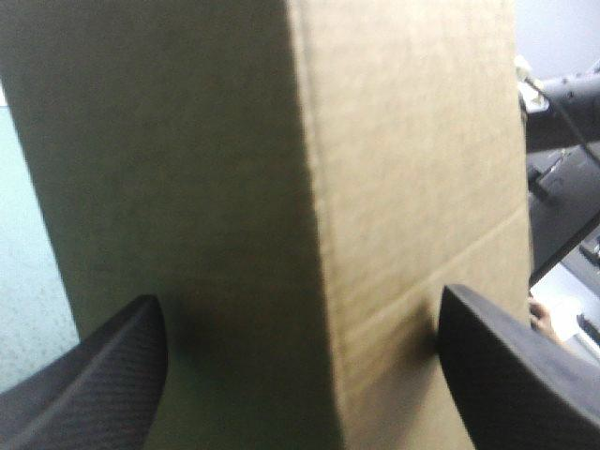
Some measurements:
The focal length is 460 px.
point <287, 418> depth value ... 11 centimeters.
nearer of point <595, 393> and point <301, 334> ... Point <595, 393>.
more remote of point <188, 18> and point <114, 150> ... Point <114, 150>.
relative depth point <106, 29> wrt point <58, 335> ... -27 centimeters.
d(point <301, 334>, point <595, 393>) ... 5 centimeters.
